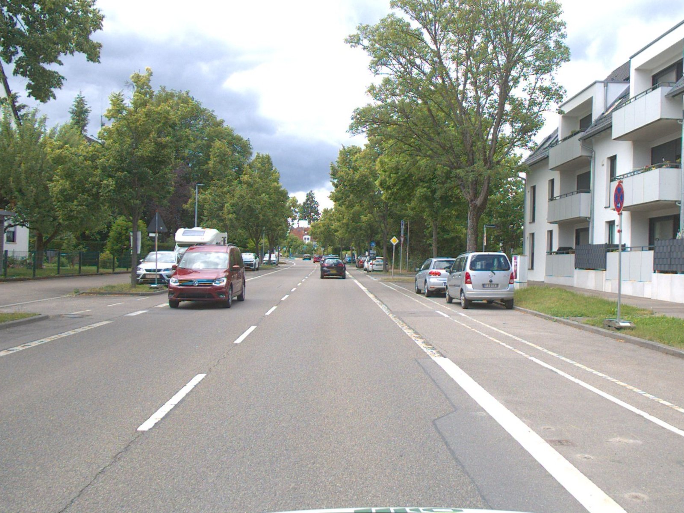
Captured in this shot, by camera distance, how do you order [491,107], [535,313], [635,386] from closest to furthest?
[635,386], [535,313], [491,107]

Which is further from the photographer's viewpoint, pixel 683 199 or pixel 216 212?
pixel 216 212

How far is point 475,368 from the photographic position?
956 centimetres

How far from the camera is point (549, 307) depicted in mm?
19203

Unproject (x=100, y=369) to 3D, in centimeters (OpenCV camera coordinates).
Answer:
(-323, 144, 940)

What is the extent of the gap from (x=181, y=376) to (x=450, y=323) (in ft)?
28.1

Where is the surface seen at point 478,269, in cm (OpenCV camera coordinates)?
(414, 38, 2075)

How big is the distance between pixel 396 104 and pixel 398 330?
17.8 meters

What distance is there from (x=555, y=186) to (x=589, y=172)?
2.93 meters

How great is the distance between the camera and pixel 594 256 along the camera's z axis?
30291 mm

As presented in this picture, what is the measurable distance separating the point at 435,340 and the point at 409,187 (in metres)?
29.5

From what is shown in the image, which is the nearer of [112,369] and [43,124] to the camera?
[112,369]

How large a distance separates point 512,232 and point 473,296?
37.8 metres

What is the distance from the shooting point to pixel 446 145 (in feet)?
123

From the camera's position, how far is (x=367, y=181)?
54764mm

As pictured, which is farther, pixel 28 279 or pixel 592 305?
pixel 28 279

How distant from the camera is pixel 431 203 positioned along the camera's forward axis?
1641 inches

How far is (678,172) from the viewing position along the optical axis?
24.3 meters

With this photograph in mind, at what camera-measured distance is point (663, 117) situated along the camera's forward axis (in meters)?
24.3

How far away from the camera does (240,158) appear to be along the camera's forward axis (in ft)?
202

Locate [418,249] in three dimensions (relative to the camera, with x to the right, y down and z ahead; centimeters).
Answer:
(741, -71, 6665)

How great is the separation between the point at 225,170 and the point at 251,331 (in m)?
40.2

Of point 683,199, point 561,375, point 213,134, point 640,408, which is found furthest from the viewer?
point 213,134
